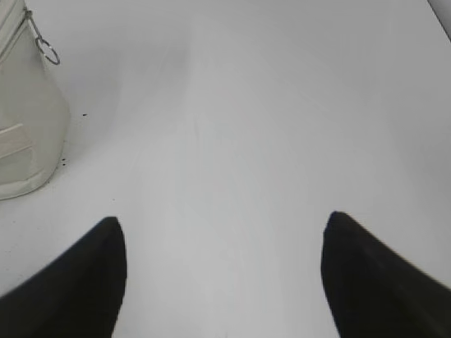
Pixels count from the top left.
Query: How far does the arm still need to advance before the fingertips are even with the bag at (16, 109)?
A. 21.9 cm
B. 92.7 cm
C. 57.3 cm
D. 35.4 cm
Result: A
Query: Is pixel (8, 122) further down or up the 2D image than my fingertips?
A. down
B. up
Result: B
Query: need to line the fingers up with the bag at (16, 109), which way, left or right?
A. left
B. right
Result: A
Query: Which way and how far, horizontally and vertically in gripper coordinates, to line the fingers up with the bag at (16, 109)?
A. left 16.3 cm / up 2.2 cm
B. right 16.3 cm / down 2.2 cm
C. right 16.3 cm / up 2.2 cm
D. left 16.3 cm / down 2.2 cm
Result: D
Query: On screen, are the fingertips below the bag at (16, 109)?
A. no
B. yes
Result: B
